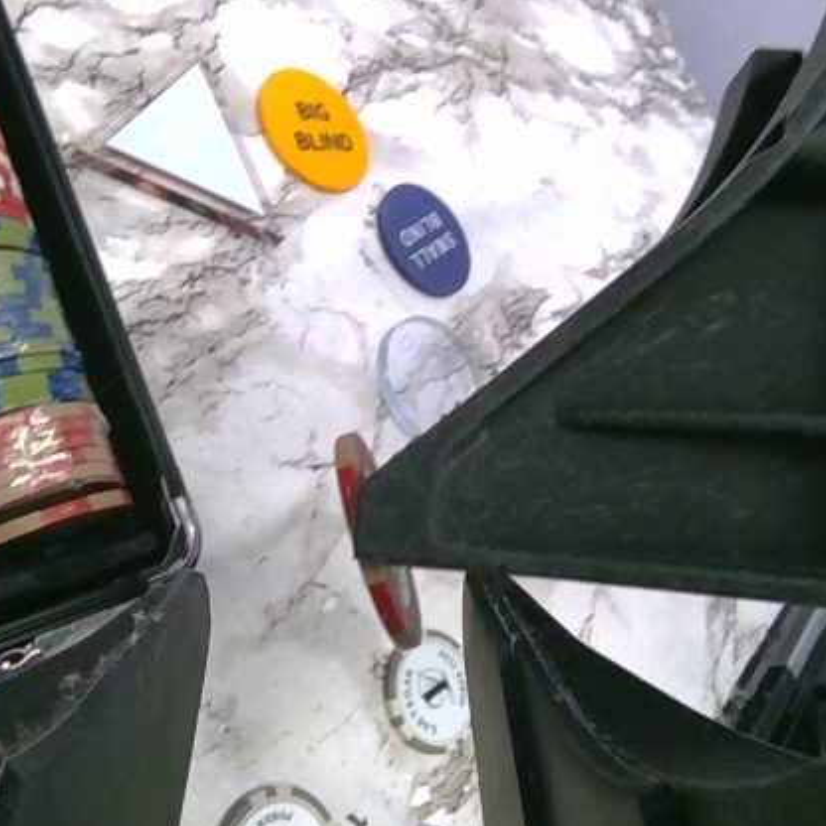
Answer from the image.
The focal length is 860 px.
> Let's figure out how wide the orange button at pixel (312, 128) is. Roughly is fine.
About 5 cm
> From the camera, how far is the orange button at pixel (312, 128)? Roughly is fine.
About 32 cm
